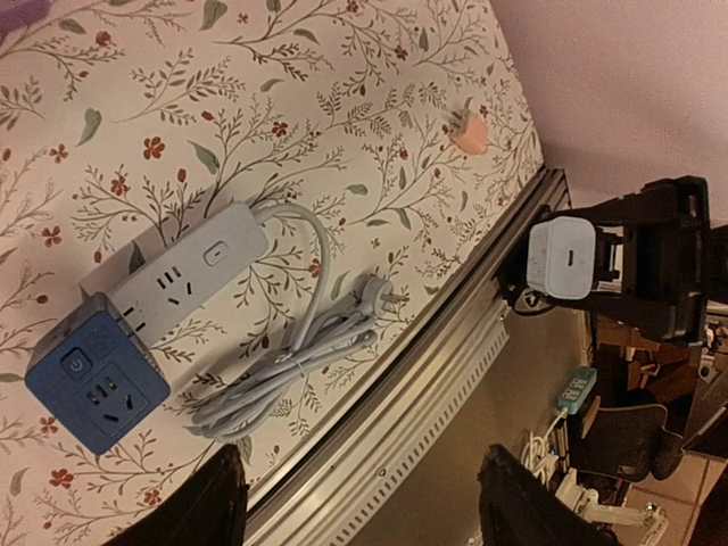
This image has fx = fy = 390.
Were the blue cube socket @ (94, 375) dragged directly away from the gripper, would it drift left or right in this view?
Options: right | left
=> left
After a horizontal flip of the picture, which one should I tell a viewer is the rightmost, the blue cube socket @ (94, 375) or the plug @ (378, 295)?
Options: the blue cube socket | the plug
=> the blue cube socket
